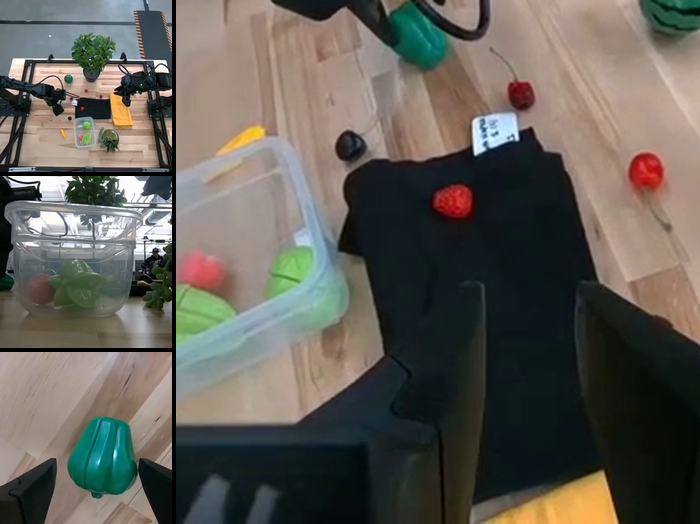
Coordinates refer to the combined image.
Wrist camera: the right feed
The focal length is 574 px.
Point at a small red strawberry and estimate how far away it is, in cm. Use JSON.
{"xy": [454, 201], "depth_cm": 39.8}
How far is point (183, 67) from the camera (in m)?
0.551
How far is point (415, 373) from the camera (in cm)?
6.9
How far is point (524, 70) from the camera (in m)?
0.474
